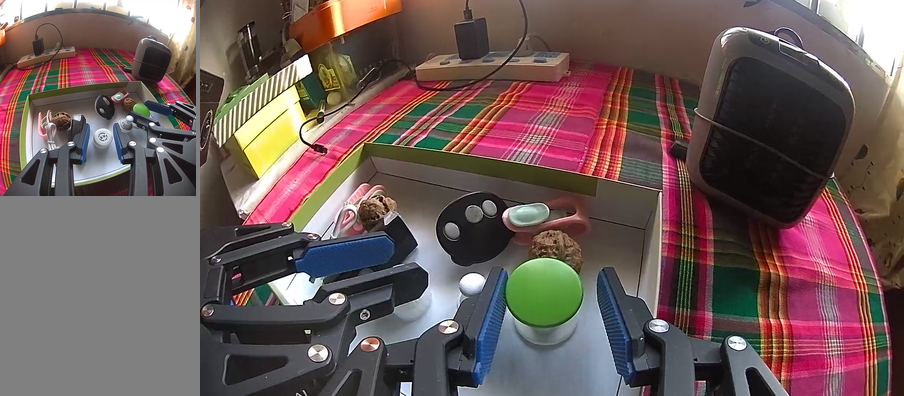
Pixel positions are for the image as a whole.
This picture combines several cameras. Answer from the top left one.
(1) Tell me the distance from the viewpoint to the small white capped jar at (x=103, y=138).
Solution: approx. 12.2 cm
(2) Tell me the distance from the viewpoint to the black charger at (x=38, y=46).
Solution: approx. 25.2 cm
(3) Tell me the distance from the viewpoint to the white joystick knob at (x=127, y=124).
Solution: approx. 14.1 cm
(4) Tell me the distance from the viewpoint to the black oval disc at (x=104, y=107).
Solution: approx. 15.7 cm
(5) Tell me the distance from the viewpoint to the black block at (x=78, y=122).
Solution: approx. 12.4 cm
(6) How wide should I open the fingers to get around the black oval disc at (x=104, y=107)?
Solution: approx. 4.1 cm
